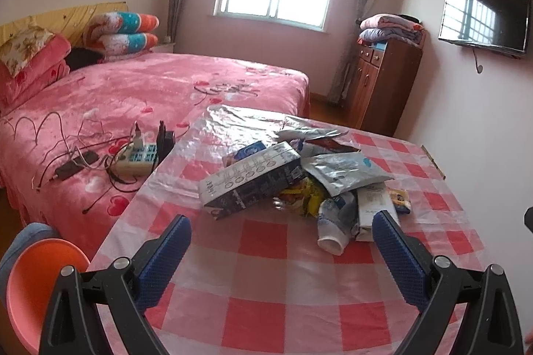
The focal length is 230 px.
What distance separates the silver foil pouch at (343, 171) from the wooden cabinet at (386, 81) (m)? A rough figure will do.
1.48 m
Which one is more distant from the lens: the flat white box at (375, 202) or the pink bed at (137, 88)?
The pink bed
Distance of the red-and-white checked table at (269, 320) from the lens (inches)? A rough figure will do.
7 in
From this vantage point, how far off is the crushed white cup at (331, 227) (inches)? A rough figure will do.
10 in
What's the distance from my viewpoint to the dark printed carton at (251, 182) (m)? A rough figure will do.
0.26 m
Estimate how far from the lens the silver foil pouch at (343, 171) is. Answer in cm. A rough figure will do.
32 cm
